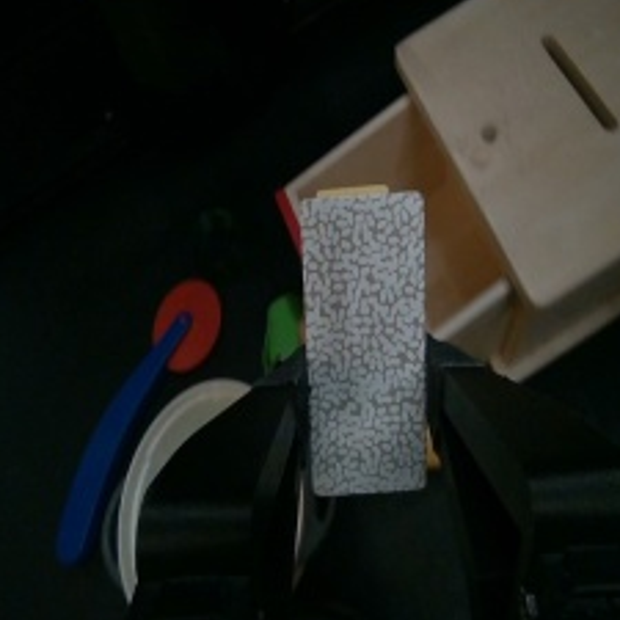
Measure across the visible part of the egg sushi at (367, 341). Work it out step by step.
Actual size ≈ 3.2 cm
Opposite edges: (307, 343), (425, 341)
Apparent size = √((425 - 307)² + (343 - 341)²) = 118 px
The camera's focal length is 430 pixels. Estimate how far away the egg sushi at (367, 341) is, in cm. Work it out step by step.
Depth = focal length × actual size / apparent size = 430 × 3.2 / 118 = 11.7 cm
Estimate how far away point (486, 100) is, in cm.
24.2
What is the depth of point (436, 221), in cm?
34.7
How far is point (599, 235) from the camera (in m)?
0.21
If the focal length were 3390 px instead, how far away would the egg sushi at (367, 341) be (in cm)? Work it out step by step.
Depth = focal length × actual size / apparent size = 3390 × 3.2 / 118 = 91.9 cm
